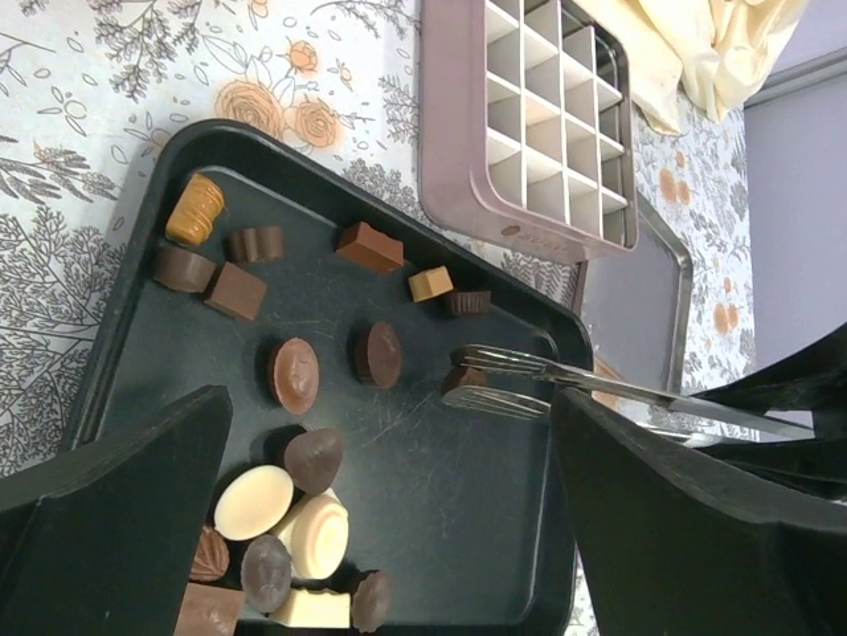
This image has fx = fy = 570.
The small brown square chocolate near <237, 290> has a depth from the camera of twenty-seven centimetres.
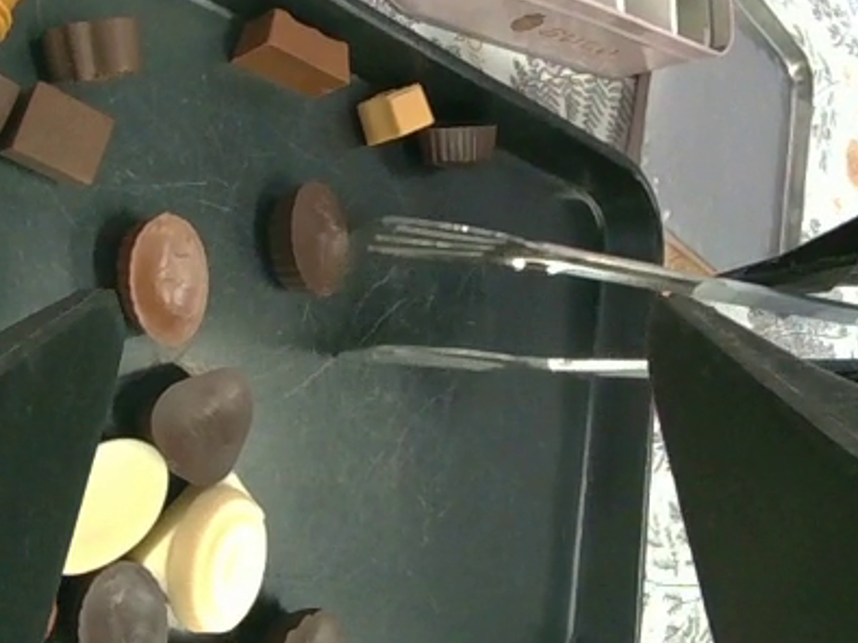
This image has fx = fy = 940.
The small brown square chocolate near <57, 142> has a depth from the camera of twenty-four centimetres.
